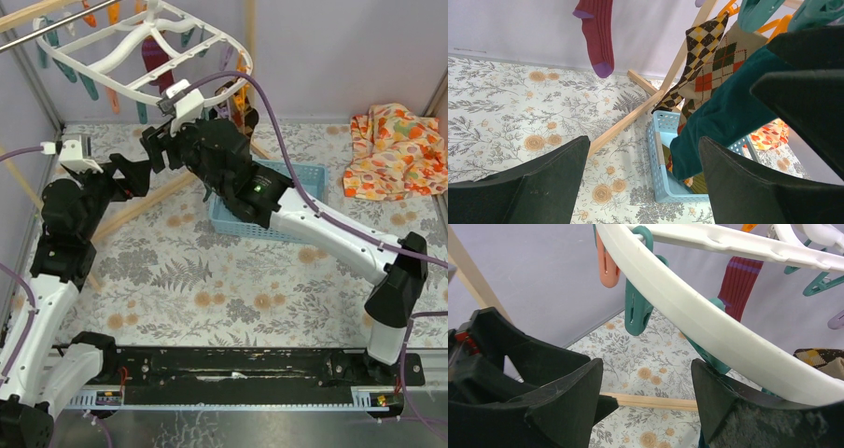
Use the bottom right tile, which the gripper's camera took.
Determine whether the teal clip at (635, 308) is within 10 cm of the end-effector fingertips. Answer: Yes.
